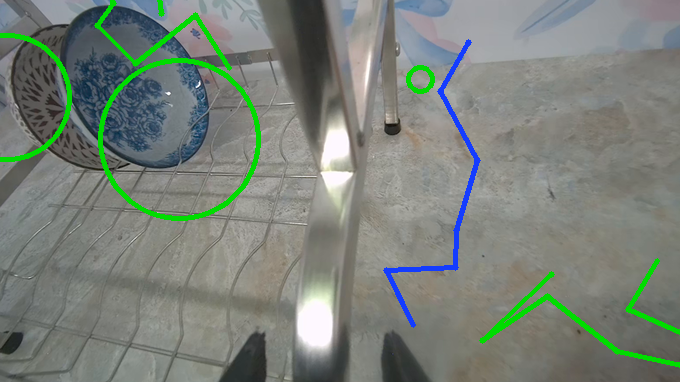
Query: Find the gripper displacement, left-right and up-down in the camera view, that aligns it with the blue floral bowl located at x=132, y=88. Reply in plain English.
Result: 17.2 centimeters to the left and 4.3 centimeters up should do it.
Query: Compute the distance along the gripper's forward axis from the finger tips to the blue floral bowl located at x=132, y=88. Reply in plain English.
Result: Approximately 19.8 centimeters.
